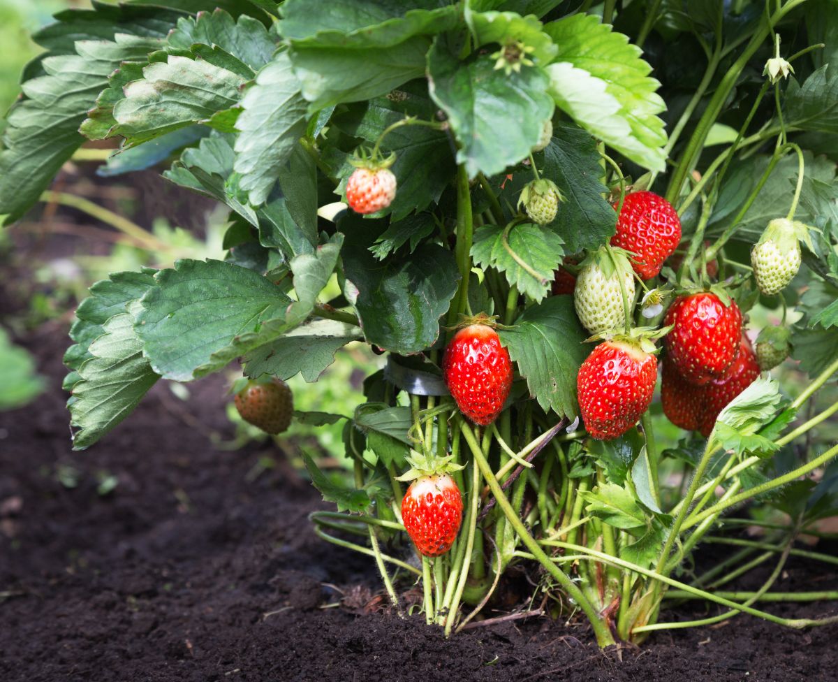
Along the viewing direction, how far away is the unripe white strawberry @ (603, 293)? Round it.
0.50 metres

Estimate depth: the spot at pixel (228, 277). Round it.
0.50 metres

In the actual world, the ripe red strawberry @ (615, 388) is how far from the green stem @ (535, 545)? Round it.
0.07 metres

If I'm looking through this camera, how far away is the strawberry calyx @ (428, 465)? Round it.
0.51 metres

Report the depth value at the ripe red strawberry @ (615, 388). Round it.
0.49 metres

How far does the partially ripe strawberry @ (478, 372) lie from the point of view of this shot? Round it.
0.49 metres

